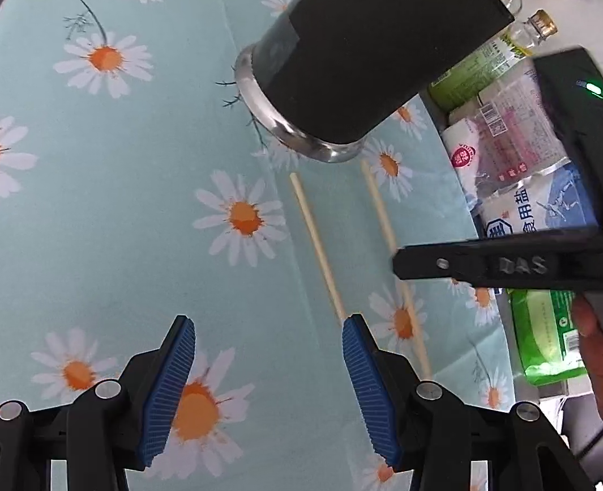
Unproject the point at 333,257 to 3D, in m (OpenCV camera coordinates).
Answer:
(0.020, 0.008, 0.219)

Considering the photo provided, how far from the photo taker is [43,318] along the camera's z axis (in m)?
0.115

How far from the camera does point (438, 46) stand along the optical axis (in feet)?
0.519

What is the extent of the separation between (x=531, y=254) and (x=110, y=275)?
0.569ft

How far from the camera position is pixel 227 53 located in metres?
0.228

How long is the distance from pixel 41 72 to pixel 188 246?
13.8 cm

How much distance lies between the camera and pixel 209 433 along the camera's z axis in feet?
0.463

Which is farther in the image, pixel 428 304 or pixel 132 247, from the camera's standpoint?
pixel 428 304

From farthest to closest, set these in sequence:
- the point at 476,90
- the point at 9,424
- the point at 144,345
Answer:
the point at 476,90, the point at 144,345, the point at 9,424

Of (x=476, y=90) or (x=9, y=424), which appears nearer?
(x=9, y=424)

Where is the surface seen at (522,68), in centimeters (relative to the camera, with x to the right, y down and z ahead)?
(26.7, -20.3, 31.3)

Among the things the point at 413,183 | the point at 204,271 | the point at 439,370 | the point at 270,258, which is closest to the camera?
the point at 204,271

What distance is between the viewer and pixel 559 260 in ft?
0.336

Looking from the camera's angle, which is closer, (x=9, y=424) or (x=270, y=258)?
(x=9, y=424)

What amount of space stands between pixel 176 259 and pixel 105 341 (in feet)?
0.172

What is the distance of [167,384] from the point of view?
0.086m

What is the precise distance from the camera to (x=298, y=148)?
0.758 feet

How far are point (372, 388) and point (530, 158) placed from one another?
0.326m

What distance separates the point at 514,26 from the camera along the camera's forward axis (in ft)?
1.027

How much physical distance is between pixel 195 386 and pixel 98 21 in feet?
0.773

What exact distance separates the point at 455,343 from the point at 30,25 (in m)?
0.400

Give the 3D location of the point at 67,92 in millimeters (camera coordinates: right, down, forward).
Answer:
(-128, -85, 148)

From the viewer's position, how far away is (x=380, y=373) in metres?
0.090
